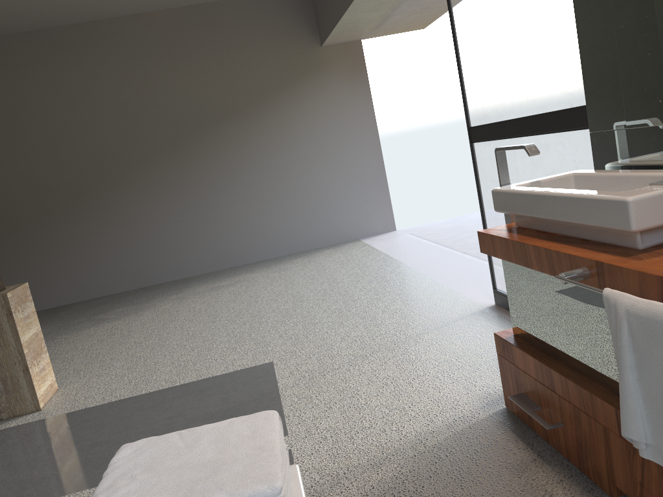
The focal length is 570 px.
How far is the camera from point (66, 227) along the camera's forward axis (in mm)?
6481

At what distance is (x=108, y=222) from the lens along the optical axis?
6.55 metres

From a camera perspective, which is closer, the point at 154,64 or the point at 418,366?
the point at 418,366

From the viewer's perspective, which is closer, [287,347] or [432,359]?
[432,359]

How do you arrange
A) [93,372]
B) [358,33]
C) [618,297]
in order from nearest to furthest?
[618,297] < [93,372] < [358,33]

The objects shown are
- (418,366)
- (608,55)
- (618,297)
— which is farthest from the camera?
(418,366)

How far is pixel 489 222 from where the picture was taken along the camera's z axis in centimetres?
961

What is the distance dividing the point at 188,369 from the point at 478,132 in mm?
2191

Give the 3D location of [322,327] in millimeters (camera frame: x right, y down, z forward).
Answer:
(-57, 555, 3744)

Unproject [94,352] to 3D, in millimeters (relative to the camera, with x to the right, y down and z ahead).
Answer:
(-1766, 816, 4273)

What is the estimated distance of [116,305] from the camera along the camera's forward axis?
19.5ft

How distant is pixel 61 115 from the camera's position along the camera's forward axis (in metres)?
6.33

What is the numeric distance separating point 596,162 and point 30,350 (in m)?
3.08

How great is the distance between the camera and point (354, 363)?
301 centimetres

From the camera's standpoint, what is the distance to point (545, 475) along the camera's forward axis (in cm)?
177

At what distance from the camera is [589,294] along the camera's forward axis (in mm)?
1585

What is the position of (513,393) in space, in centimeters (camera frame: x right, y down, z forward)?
(68, 56, 214)

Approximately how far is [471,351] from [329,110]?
454cm

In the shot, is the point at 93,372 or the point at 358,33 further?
the point at 358,33

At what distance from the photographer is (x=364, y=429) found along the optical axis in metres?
2.29

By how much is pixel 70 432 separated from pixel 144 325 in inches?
77.4

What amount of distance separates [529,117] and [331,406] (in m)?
1.60

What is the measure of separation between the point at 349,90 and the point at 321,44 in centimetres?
61
